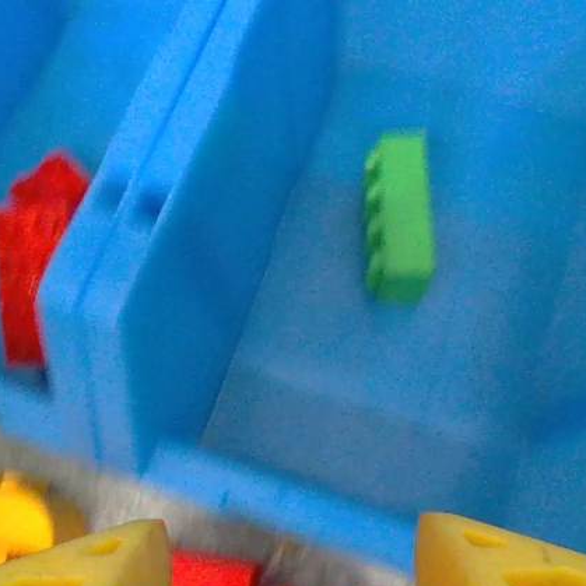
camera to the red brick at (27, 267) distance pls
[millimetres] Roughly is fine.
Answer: 216mm.
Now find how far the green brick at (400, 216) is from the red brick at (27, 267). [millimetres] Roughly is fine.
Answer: 150mm.
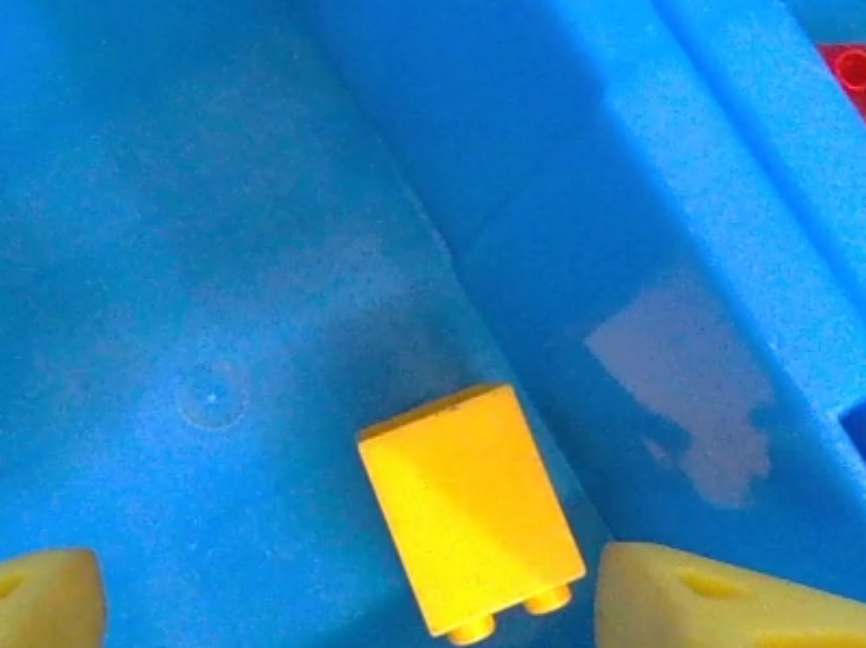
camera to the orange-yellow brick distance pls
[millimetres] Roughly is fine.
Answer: 159mm.
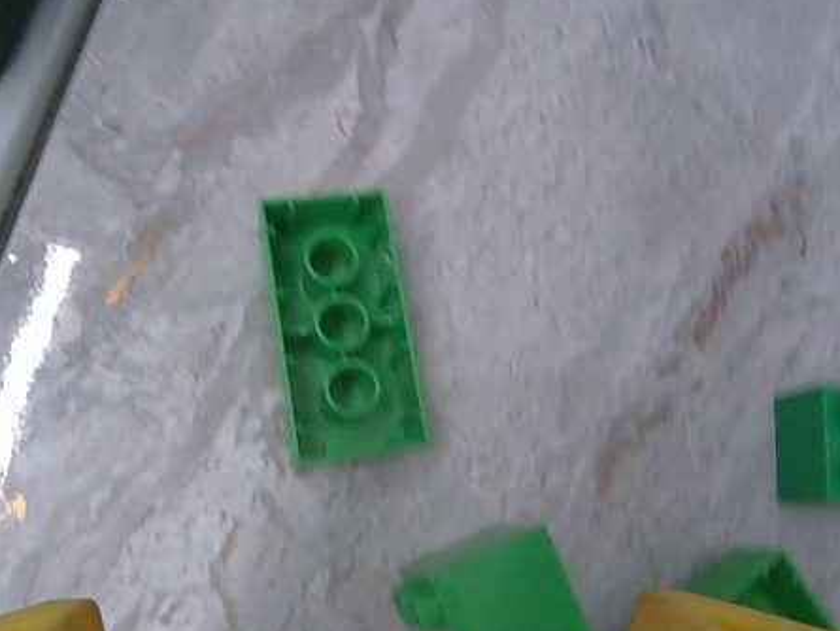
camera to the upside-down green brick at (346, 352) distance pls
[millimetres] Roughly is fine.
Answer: 178mm.
